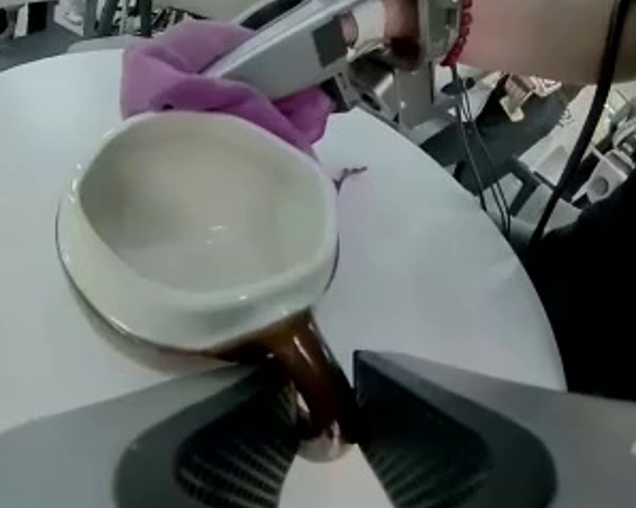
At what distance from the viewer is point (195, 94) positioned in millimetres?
127

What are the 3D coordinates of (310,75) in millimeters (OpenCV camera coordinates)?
(-4, -87, 142)

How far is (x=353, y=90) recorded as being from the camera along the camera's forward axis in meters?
0.193

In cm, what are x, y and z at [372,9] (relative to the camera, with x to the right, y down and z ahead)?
(2.7, -12.0, 13.1)

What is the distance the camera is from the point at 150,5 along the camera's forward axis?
64.9 centimetres

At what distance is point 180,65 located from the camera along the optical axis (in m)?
0.130

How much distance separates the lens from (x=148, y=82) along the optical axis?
0.419 feet

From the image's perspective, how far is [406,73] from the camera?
17.5 cm

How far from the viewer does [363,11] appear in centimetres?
13.0

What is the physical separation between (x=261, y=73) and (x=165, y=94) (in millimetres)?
46

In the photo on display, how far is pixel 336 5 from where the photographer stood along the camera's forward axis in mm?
125

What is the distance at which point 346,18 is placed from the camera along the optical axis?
0.421ft

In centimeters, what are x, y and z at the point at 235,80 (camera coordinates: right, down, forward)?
(-3.9, -8.1, 13.5)
